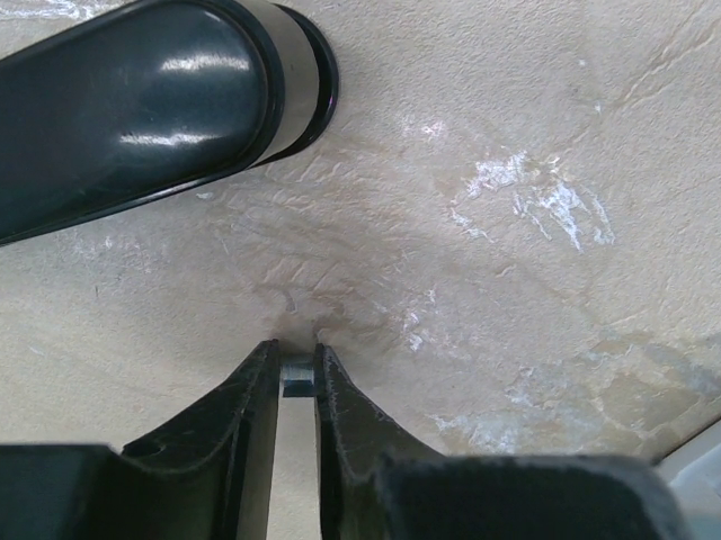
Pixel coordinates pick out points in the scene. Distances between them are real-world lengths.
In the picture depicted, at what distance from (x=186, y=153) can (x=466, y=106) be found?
0.083 metres

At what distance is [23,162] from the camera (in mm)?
73

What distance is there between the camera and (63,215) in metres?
0.076

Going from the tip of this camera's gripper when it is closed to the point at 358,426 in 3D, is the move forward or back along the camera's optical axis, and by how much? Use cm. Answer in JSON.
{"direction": "back", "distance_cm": 6.3}

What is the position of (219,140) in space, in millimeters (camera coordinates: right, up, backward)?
(-21, 19, -70)

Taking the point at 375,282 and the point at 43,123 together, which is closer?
the point at 43,123

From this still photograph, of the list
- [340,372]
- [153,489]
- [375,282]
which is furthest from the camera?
[375,282]

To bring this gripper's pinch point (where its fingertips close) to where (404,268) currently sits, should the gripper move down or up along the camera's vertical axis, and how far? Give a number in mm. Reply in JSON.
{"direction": "up", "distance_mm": 26}

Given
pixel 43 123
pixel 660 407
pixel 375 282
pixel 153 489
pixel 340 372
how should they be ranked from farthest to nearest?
pixel 660 407
pixel 375 282
pixel 340 372
pixel 43 123
pixel 153 489

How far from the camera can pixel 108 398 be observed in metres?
0.152

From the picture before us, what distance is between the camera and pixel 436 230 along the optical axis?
0.139 meters

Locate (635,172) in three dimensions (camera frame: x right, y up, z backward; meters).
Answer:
(0.075, 0.027, -0.137)

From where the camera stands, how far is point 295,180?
132mm

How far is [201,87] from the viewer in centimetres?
6.7

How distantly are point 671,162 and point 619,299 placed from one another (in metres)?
0.041

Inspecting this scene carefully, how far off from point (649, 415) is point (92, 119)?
0.588 ft

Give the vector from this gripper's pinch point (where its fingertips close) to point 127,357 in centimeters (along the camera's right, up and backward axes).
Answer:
(-5.4, -0.2, 0.0)

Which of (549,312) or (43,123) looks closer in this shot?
(43,123)

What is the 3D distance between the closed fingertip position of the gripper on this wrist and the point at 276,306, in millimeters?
16

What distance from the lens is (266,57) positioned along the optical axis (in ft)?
0.225

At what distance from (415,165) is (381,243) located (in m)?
0.023

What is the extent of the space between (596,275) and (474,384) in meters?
0.049

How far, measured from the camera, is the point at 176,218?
0.134 metres

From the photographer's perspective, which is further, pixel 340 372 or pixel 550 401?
pixel 550 401

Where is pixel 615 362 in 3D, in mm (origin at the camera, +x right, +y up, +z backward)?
(80, -29, -157)

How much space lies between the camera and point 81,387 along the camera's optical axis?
0.493 feet

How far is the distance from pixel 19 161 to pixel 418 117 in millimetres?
92
